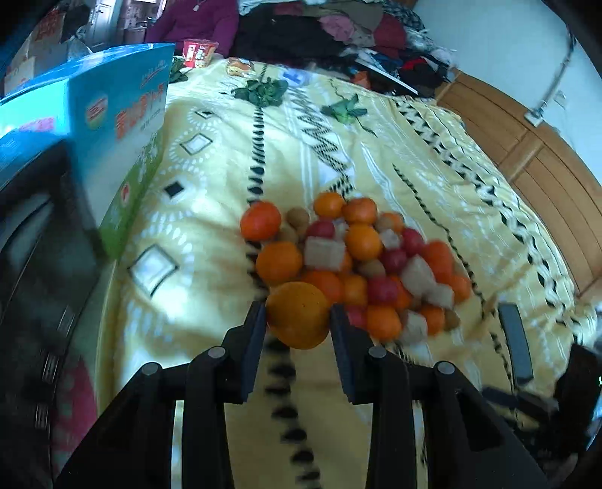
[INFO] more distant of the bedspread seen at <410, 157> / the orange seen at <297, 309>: bedspread
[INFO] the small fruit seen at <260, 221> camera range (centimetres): 20.5
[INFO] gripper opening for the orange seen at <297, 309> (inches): 1.2
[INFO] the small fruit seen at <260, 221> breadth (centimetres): 3.8
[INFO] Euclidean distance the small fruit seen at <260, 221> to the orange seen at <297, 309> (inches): 4.8
